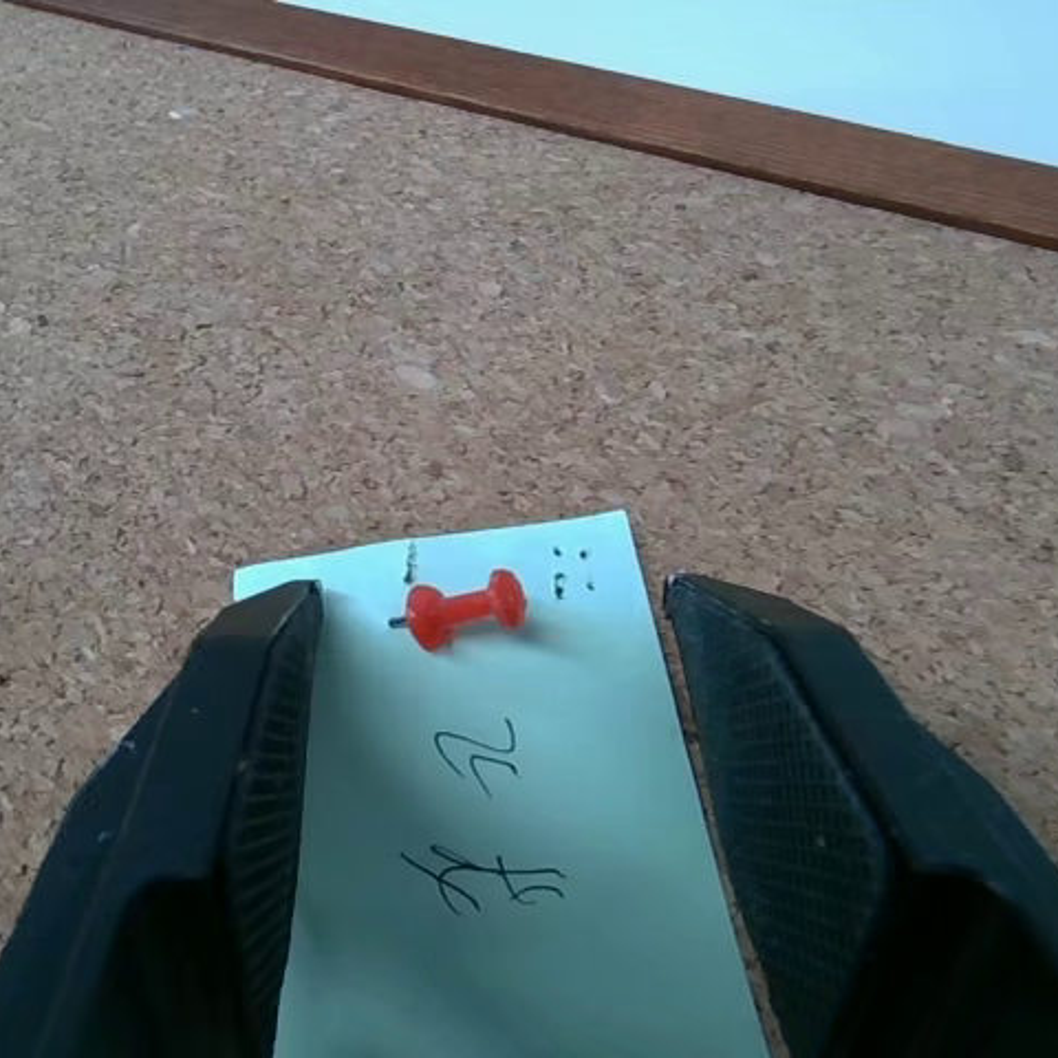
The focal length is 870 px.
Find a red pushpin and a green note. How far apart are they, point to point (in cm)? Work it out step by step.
Red pushpin: at (463, 611), depth ≈ 10.6 cm
Green note: at (497, 862), depth ≈ 9.2 cm
Difference across the image ≈ 2.6 cm
Depth difference = 10.6 - 9.2 = 1.4 cm
Total distance = sqrt(difference across the image^2 + depth difference^2) = sqrt(2.6^2 + 1.4^2) = 3.0 cm
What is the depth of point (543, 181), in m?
0.150
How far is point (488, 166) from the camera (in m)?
0.153
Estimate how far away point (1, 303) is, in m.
0.144
